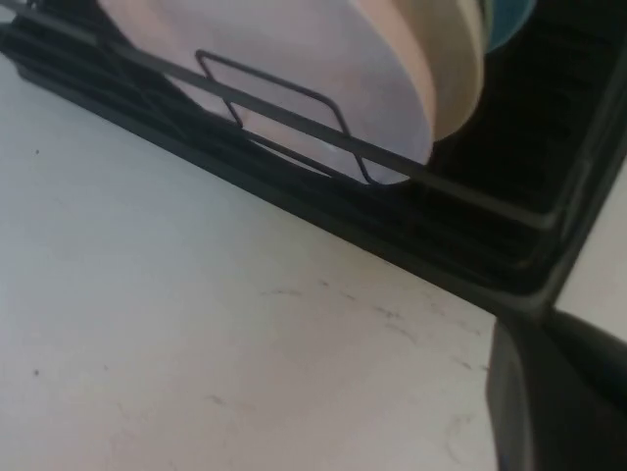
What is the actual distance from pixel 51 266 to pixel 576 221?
322 mm

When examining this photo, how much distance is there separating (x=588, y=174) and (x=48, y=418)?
12.94 inches

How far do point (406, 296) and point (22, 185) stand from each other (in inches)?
11.52

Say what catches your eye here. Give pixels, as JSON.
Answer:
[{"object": "pink plate", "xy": [293, 59]}]

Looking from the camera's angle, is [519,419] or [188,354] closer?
[519,419]

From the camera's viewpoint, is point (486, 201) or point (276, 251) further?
point (276, 251)

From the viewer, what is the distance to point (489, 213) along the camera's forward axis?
0.29m

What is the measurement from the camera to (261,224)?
14.50 inches

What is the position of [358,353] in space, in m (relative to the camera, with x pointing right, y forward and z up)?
(0.029, 0.322, -0.061)

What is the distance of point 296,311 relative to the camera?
0.34m

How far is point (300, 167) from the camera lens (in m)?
0.34

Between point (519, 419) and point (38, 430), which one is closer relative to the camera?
point (519, 419)

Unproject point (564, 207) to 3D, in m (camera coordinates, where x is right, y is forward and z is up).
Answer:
(0.119, 0.273, 0.016)

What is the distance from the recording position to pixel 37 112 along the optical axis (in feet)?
1.51

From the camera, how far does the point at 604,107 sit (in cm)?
30.6

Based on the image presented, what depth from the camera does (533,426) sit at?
0.08m

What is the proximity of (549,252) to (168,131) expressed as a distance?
0.803 feet

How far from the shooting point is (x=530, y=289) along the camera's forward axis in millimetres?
277
